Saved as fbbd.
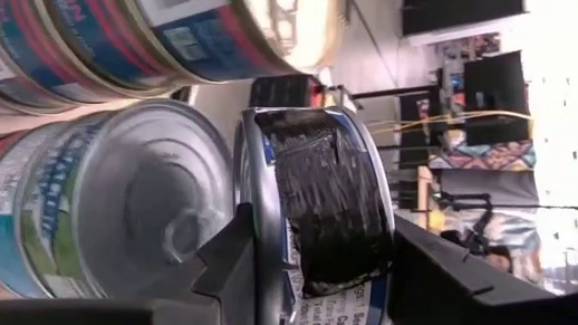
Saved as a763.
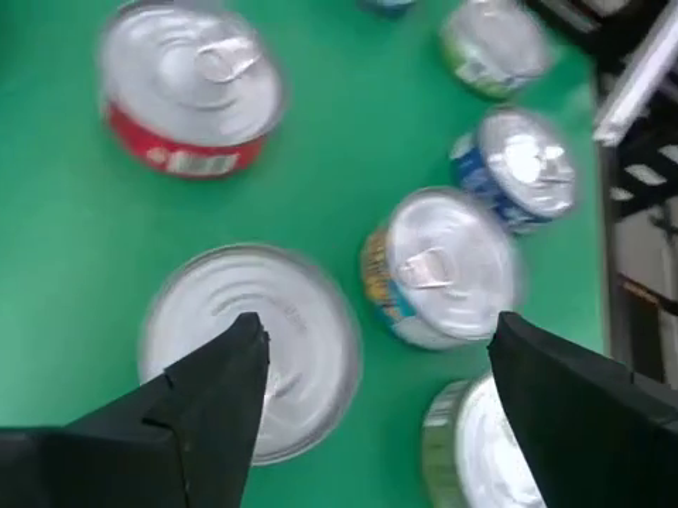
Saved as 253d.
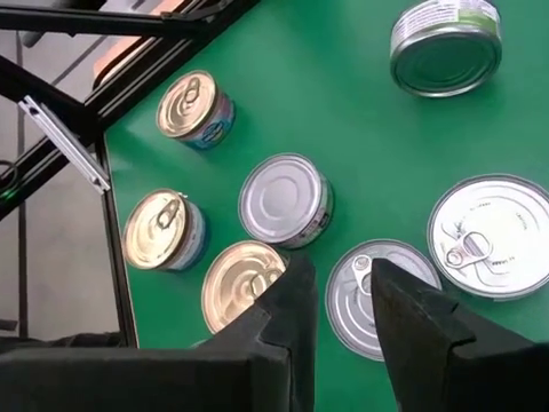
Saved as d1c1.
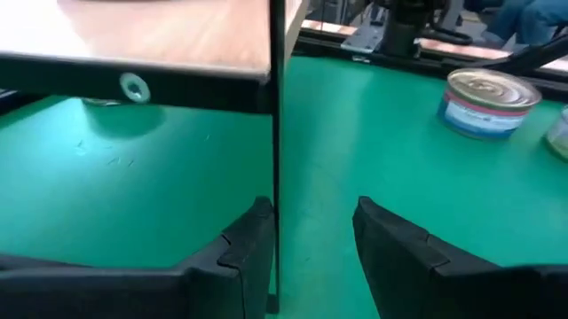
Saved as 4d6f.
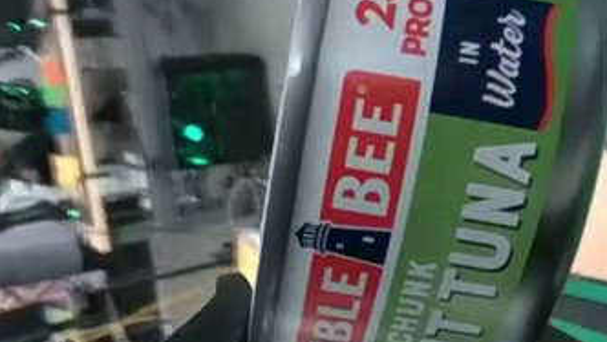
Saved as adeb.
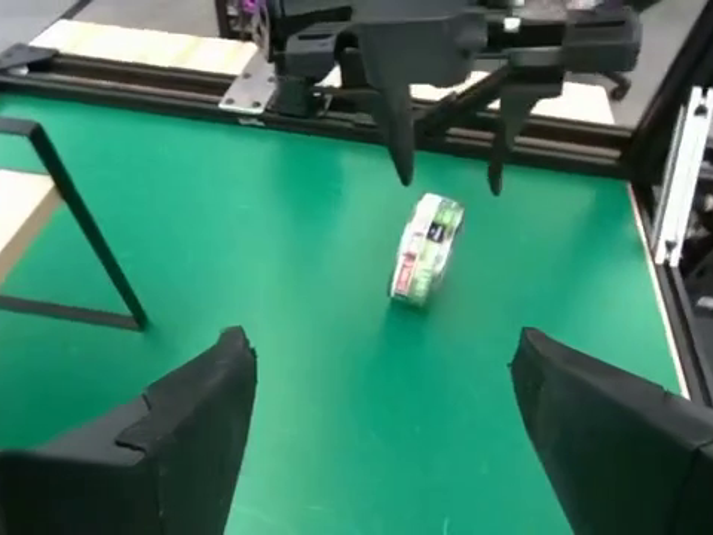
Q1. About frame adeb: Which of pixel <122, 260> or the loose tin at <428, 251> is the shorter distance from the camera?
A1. the loose tin at <428, 251>

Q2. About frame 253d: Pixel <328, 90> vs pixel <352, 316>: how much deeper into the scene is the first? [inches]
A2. 4.8 in

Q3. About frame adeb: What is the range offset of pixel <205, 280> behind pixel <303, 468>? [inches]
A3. 3.6 in

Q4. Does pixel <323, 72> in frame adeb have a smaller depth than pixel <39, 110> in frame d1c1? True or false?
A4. true

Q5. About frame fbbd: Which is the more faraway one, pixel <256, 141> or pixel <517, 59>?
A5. pixel <517, 59>

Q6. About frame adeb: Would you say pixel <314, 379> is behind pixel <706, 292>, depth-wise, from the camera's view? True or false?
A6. false

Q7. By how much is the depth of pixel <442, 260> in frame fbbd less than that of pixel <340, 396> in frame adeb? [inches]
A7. 10.6 in

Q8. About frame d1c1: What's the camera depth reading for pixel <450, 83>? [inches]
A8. 12.0 in

